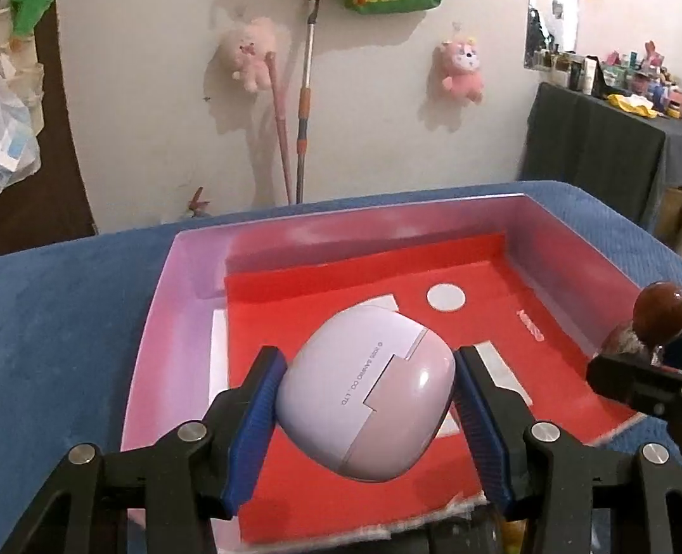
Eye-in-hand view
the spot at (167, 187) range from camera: 1.32 m.
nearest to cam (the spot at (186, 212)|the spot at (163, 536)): The spot at (163, 536).
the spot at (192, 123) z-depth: 1.21 m.
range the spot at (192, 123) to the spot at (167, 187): 0.26 m.
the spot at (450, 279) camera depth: 0.33 m.
